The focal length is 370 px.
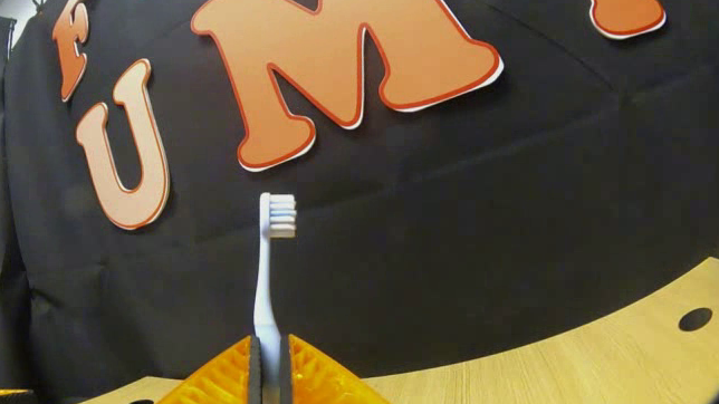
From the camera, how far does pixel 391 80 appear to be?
37.8 cm

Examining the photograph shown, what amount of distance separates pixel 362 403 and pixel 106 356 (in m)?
0.827

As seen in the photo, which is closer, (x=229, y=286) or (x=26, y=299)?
(x=229, y=286)

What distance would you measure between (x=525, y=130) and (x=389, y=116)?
0.155m

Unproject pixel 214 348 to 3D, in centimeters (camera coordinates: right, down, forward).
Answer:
(-22.8, 28.8, 52.8)

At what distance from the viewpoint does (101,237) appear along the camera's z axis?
579mm

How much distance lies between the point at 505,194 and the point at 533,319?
18.2cm

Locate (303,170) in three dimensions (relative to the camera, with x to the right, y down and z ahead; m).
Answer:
(-0.068, -0.044, 0.433)

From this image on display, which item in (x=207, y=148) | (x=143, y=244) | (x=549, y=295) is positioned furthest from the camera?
(x=143, y=244)

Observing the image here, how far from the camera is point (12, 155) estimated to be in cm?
59.1

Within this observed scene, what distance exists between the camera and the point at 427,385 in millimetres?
414

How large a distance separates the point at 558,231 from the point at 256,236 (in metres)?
0.384

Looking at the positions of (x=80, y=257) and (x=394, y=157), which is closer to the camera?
(x=394, y=157)

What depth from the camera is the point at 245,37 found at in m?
0.412

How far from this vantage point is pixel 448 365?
45.4cm

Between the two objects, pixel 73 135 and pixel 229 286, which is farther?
pixel 73 135

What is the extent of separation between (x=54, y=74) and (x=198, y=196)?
1.995ft

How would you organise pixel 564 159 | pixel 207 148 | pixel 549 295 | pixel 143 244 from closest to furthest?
1. pixel 564 159
2. pixel 549 295
3. pixel 207 148
4. pixel 143 244

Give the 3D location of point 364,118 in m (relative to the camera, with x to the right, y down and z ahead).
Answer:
(0.008, -0.105, 0.399)

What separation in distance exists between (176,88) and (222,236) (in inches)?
10.36

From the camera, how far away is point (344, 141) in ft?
1.349

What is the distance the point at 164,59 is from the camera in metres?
0.463

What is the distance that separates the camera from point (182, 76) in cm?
45.7
